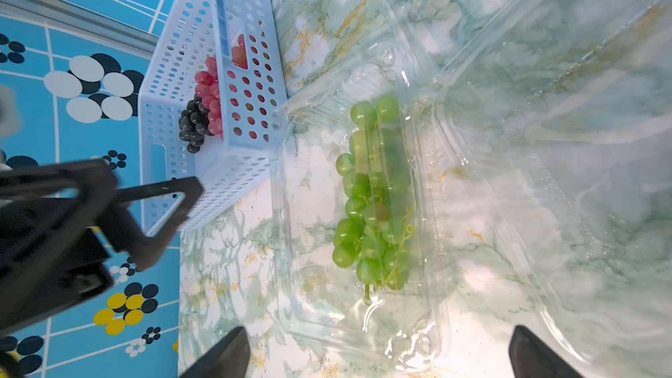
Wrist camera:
(1) how much to nudge the hand left or right for the container near 366,306
Report lengths in m. Tell me briefly.
Solution: Roughly 0.006 m to the left.
(2) Looking down the gripper's axis, how far ahead of the tips is the container near 366,306? Report lengths in m. Answer in a sentence.
Solution: That'd be 0.102 m.
